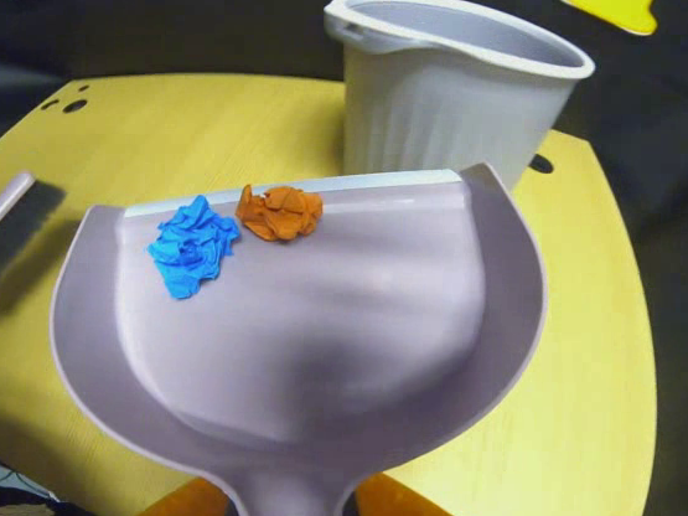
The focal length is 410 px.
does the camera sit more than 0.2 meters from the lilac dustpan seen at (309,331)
no
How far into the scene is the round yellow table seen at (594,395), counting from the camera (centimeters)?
26.4
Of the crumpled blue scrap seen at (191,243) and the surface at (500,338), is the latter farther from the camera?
no
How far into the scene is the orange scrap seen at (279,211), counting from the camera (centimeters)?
17.3
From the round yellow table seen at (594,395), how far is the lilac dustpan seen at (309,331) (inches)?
10.5
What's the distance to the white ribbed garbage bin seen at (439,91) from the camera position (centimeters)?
22.6
